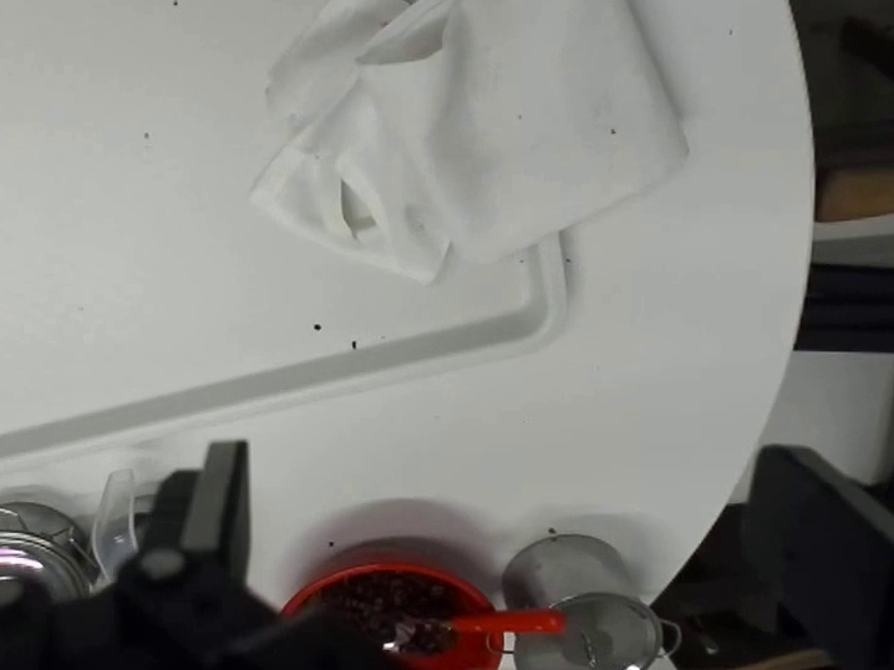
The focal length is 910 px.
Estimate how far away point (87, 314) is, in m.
0.56
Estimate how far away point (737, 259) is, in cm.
55.4
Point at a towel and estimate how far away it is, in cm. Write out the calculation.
Position in the image: (508, 100)
Edge pixels: (269, 161), (652, 43)
Span in pixels = √((652 - 269)² + (161 - 43)²) = 401 px
Actual span ≈ 20.5 cm
Distance = focal length · actual span / span in pixels = 910 · 20.5 / 401 = 46.5 cm
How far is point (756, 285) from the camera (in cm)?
56.3
